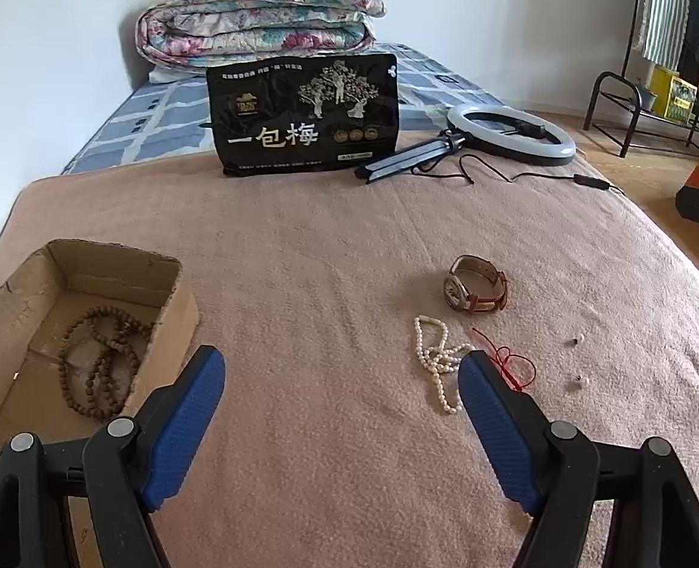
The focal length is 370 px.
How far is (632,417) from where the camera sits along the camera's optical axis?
232mm

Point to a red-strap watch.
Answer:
(475,284)

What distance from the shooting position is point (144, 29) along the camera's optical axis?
73.6cm

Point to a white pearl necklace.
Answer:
(434, 358)

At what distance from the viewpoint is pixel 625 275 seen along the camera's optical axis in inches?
13.81

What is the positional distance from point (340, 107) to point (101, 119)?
0.670 meters

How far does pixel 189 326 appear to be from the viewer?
0.273m

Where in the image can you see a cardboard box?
[5,309]

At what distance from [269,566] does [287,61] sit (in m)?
0.477

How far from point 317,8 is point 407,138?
2.185 feet

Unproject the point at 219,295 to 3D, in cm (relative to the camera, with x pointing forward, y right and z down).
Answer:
(31.7, -11.5, 1.1)

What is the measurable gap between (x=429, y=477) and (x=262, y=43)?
111.1 centimetres

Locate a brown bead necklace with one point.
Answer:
[101, 358]

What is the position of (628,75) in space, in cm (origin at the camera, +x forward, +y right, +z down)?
(138.4, 157.7, -111.1)

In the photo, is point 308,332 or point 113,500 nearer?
point 113,500

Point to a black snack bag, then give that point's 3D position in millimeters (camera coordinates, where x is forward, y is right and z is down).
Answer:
(303,116), at (426, -56, -206)

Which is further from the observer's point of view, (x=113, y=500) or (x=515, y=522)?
(x=515, y=522)

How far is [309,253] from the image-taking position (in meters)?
0.362

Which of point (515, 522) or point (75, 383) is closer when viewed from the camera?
point (515, 522)

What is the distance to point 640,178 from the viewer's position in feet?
4.244

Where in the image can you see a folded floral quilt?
(255, 17)

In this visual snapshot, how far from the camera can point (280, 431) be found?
0.234m

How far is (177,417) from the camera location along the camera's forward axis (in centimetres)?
7.6
